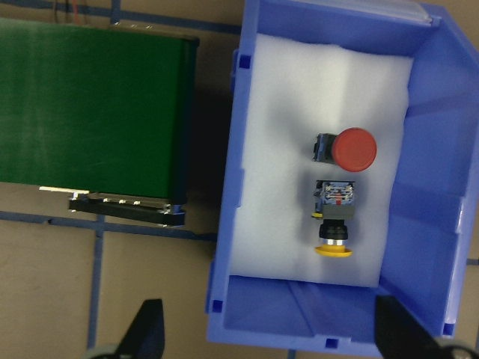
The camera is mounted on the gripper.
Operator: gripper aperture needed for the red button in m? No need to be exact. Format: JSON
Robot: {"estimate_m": 0.04}
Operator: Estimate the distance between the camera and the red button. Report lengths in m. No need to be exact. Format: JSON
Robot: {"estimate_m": 0.30}
